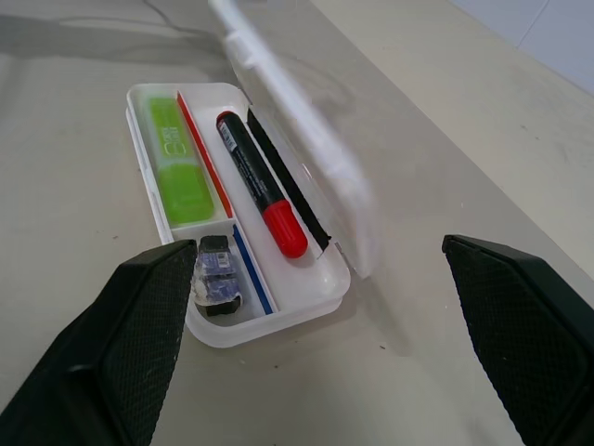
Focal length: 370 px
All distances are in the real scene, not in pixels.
how far apart pixel [540, 339] and pixel [446, 238]
Roughly is fine. Tell me briefly.
Around 0.04 m, point to point.

ok so the red marker seen at [261, 181] and pixel [540, 339], which one is further away from the camera in this shot
Answer in a sentence.
The more distant is the red marker seen at [261, 181].

For this image, determine the depth of pixel [415, 344]. Roughly is fine. Tell me briefly.
Somewhere near 0.20 m.

Which has the larger distance to the camera, the green marker seen at [179, 160] or pixel [446, 238]? Tell me briefly.
Farther: the green marker seen at [179, 160]

